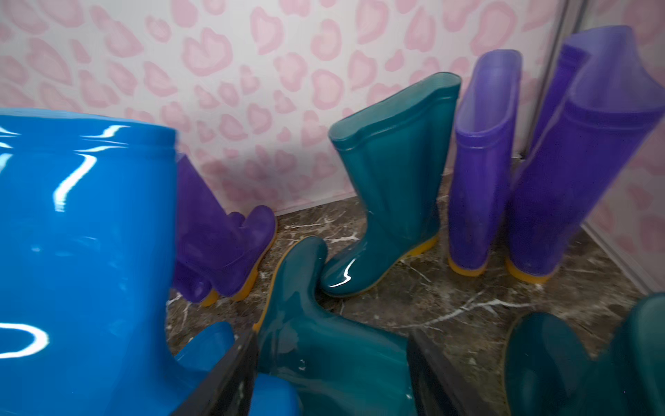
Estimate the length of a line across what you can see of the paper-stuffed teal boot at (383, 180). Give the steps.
Physical size ~ 29.6 cm
Endpoints: (368, 288), (396, 93)
Apparent size = sqrt((396 - 368)**2 + (288 - 93)**2) = 197 px
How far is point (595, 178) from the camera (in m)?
0.200
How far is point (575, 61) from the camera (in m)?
0.231
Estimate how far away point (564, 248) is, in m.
0.299
